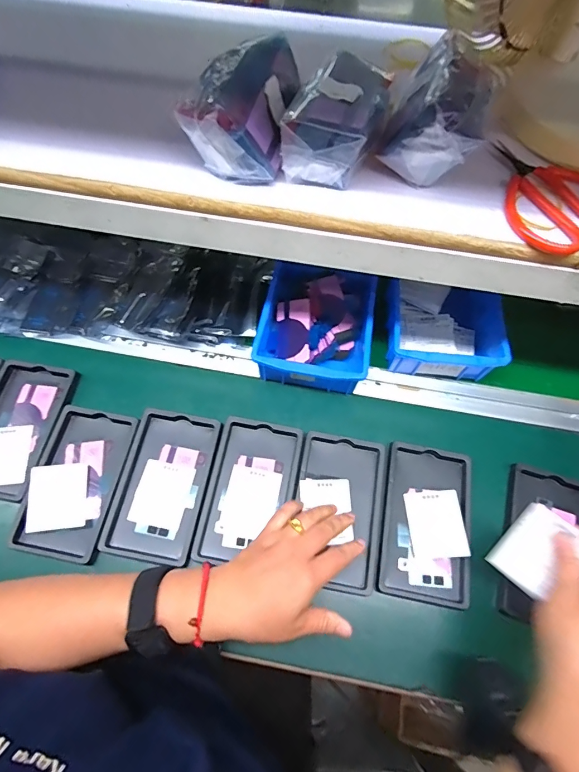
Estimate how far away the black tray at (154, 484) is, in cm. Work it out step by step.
Edges: (179, 413), (140, 559)
Actual size ~ 16.8 cm
Size in the image = sqrt((179 - 140)**2 + (559 - 413)**2) = 151 px
Focal length ~ 410 px
Depth = focal length * actual size / size in the image = 410 * 16.8 / 151 = 45.6 cm
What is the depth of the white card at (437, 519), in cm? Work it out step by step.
Edges: (436, 490), (436, 558)
Actual size ~ 7.5 cm
Size in the image = 558 - 490 = 68 px
Depth = focal length * actual size / size in the image = 410 * 7.5 / 68 = 45.2 cm
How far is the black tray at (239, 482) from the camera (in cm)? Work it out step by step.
Edges: (258, 422), (220, 563)
Actual size ~ 16.3 cm
Size in the image = sqrt((258 - 220)**2 + (563 - 422)**2) = 146 px
Depth = focal length * actual size / size in the image = 410 * 16.3 / 146 = 45.8 cm
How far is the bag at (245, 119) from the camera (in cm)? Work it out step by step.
Edges: (256, 39), (256, 184)
Actual size ~ 11.6 cm
Size in the image = 184 - 39 = 145 px
Depth = focal length * actual size / size in the image = 410 * 11.6 / 145 = 32.8 cm
